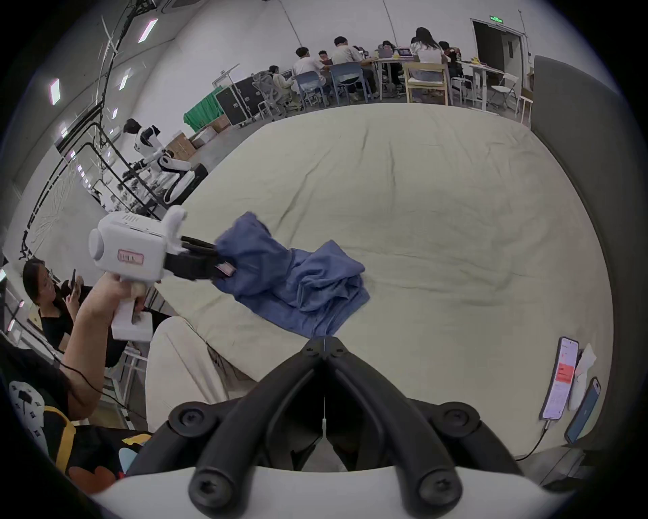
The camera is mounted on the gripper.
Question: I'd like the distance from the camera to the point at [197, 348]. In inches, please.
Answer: Around 14.3 in

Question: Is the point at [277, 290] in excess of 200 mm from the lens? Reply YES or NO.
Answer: YES

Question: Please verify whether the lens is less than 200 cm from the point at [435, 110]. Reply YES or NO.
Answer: YES

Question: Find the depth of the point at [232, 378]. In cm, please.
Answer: Around 33.4 cm

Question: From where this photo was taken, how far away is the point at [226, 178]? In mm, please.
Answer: Around 888 mm

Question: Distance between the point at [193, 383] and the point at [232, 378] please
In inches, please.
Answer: Around 3.6 in

